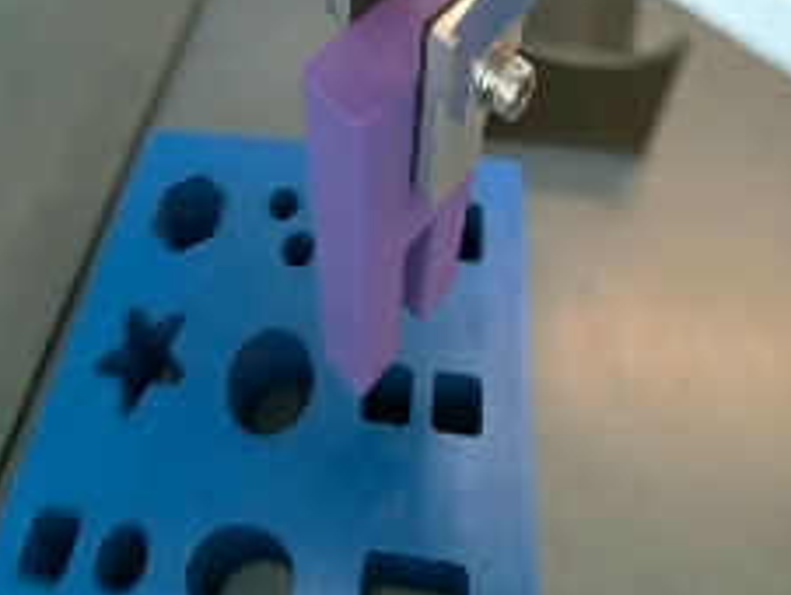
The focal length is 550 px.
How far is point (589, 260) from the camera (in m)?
0.348
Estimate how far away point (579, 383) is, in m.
0.311
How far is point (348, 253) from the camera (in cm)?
15.2
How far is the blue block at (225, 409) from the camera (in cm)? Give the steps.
True span ≈ 22.9 cm
Edge pixels: (43, 409), (526, 409)
Apparent span = 526 − 43 = 483 px
Depth = focal length × true span / apparent span = 550 × 22.9 / 483 = 26.1 cm
